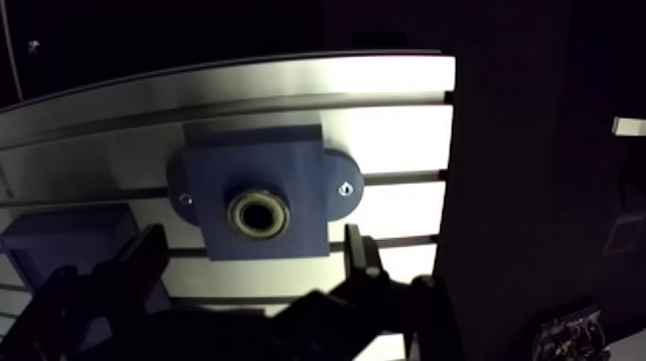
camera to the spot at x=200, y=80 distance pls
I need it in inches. 7.4in
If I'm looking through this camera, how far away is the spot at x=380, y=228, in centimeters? 23.9cm
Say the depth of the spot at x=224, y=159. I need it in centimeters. 18.6cm
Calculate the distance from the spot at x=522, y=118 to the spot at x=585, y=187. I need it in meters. 0.547m
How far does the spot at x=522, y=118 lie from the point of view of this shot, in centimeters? 120.0cm
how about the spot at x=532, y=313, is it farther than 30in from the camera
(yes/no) Yes
